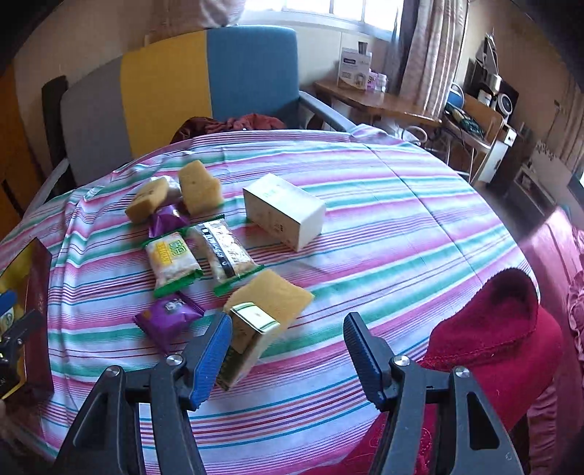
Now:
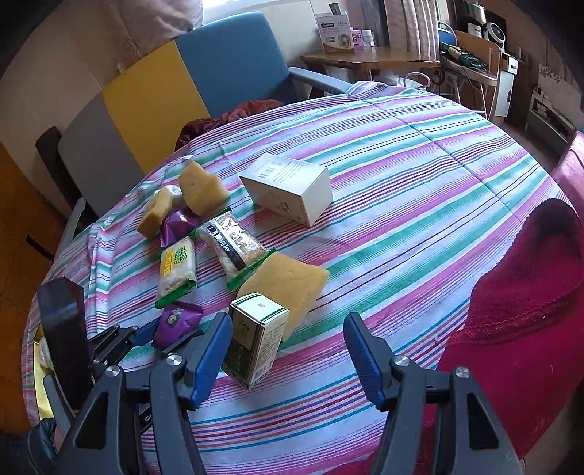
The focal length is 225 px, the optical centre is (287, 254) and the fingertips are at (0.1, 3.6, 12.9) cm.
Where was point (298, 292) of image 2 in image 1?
[285, 309]
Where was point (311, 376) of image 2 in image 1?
[283, 386]
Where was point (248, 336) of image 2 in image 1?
[243, 341]
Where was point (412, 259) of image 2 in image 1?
[383, 298]
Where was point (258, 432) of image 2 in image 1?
[227, 434]
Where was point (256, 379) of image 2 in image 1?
[236, 383]
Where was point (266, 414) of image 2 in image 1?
[237, 417]
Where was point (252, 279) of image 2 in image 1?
[244, 289]
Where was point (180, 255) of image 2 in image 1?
[177, 248]
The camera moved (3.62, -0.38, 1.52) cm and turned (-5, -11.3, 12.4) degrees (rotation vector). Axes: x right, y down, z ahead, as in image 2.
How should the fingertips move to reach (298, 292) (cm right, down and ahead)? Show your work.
In image 1: (285, 309)
Lens distortion: small
With the camera's turn undone = (285, 309) rotated by (5, 11.3, -12.4) degrees = (339, 284)
Parallax in x = 339 − 298 = 41 px
Pixels from centre = 339 − 287 = 52 px
Depth = (focal length × move right − pixels from centre × move ahead) ÷ parallax = (225 × 3.62 − 52 × 1.52) ÷ 41 = (814.5 − 79.04) ÷ 41 = 735.46 ÷ 41 = 17.9 cm
Right of the camera = (x − centre x) × depth ÷ focal length = (298 − 287) × 17.9 ÷ 225 = 0.9 cm
Down from the camera = (y − centre y) × depth ÷ focal length = (292 − 254) × 17.9 ÷ 225 = 3.0 cm
Offset = (right, down, depth) − fingertips = (0.9, 3.0, 17.9) − (0.1, 3.6, 12.9) = (0.8, -0.6, 5.0) cm
Between the fingers? no
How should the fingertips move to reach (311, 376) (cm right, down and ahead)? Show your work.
In image 1: (283, 386)
Lens distortion: noticeable, but triangulation still works here
With the camera's turn undone = (283, 386) rotated by (5, 11.3, -12.4) degrees = (353, 357)
Parallax in x = 353 − 311 = 42 px
Pixels from centre = 353 − 287 = 66 px
Depth = (focal length × move right − pixels from centre × move ahead) ÷ parallax = (225 × 3.62 − 66 × 1.52) ÷ 42 = (814.5 − 100.32) ÷ 42 = 714.18 ÷ 42 = 17.0 cm
Right of the camera ≈ 2.0 cm
Down from the camera ≈ 10.3 cm
Offset = (right, down, depth) − fingertips = (2.0, 10.3, 17.0) − (0.1, 3.6, 12.9) = (1.9, 6.7, 4.1) cm
Between the fingers? no
